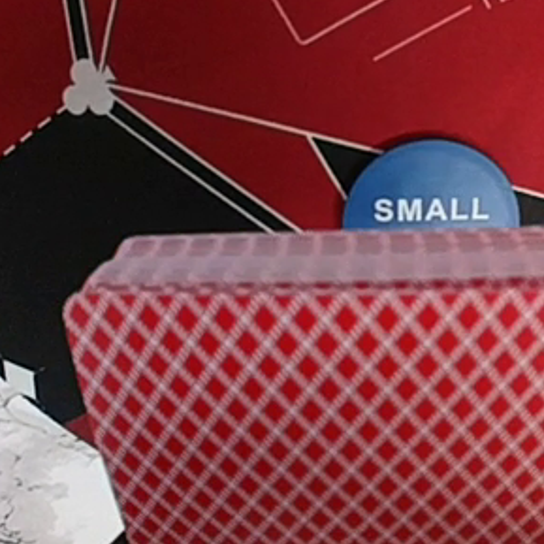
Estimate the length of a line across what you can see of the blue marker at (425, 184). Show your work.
Actual span ≈ 4.3 cm
Edge pixels: (353, 186), (511, 182)
Apparent span = √((511 − 353)² + (186 − 182)²) = 158 px
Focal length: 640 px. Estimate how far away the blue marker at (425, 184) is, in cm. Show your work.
Depth = focal length × actual span ÷ apparent span = 640 × 4.3 ÷ 158 = 17.4 cm
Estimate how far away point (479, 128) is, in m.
0.168
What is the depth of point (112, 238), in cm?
17.6
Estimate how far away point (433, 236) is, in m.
0.073
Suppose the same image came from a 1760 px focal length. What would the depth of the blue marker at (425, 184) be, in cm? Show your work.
Depth = focal length × actual span ÷ apparent span = 1760 × 4.3 ÷ 158 = 47.9 cm
